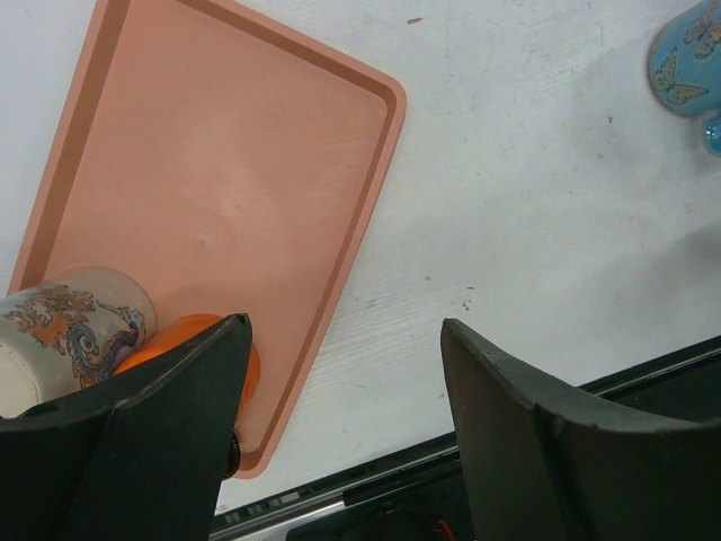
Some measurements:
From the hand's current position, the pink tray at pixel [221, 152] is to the left.
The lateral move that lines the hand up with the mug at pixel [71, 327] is 16.0 centimetres left.
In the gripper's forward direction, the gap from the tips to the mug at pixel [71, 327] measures 5.2 centimetres.
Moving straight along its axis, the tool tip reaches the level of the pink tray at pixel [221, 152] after 20.5 centimetres.
